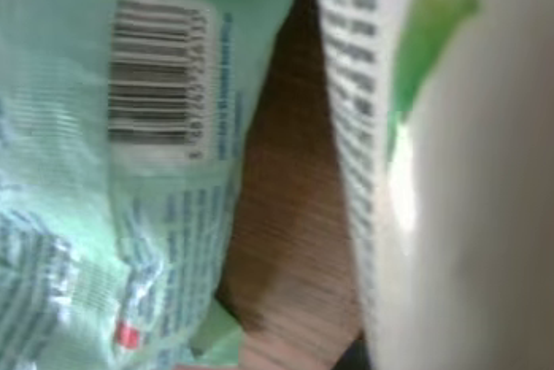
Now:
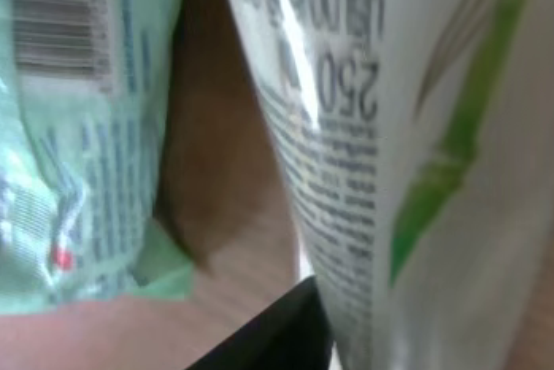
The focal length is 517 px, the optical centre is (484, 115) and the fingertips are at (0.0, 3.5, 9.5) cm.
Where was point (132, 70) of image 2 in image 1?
[224, 133]
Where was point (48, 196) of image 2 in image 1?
[117, 269]
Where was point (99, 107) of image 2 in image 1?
[187, 174]
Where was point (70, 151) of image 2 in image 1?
[152, 222]
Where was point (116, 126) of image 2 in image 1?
[203, 193]
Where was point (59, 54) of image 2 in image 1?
[152, 119]
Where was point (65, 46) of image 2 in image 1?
[159, 110]
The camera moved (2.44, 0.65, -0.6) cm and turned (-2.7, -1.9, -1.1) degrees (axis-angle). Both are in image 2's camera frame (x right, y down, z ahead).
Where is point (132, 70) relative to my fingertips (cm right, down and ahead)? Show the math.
In image 1: (224, 133)
Lens distortion: small
Without the rotation = (224, 133) rotated by (2.7, 1.9, 1.1) degrees = (245, 104)
Shift in x = 245 - 132 = 113 px
Pixels from centre = 245 - 484 = -239 px
Depth = (focal length * move right - pixels from centre * move ahead) / shift = (517 * 2.44 - (-239) * (-0.6)) / 113 = (1261.48 - 143.4) / 113 = 1118.08 / 113 = 9.9 cm
Right of the camera = (x - centre x) * depth / focal length = (132 - 484) * 9.9 / 517 = -6.7 cm
Down from the camera = (y - centre y) * depth / focal length = (70 - 115) * 9.9 / 517 = -0.9 cm
Offset = (right, down, depth) - fingertips = (-6.7, -0.9, 9.9) - (0.0, 3.5, 9.5) = (-6.7, -4.4, 0.4) cm
Is that point where the fingertips would close? no
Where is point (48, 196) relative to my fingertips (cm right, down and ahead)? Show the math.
In image 1: (117, 269)
Lens distortion: small
Without the rotation = (117, 269) rotated by (2.7, 1.9, 1.1) degrees = (144, 233)
Shift in x = 144 - 48 = 96 px
Pixels from centre = 144 - 484 = -340 px
Depth = (focal length * move right - pixels from centre * move ahead) / shift = (517 * 2.44 - (-340) * (-0.6)) / 96 = (1261.48 - 204) / 96 = 1057.48 / 96 = 11.0 cm
Right of the camera = (x - centre x) * depth / focal length = (48 - 484) * 11.0 / 517 = -9.3 cm
Down from the camera = (y - centre y) * depth / focal length = (196 - 115) * 11.0 / 517 = 1.7 cm
Offset = (right, down, depth) - fingertips = (-9.3, 1.7, 11.0) - (0.0, 3.5, 9.5) = (-9.3, -1.8, 1.5) cm
Is that point where the fingertips would close? no
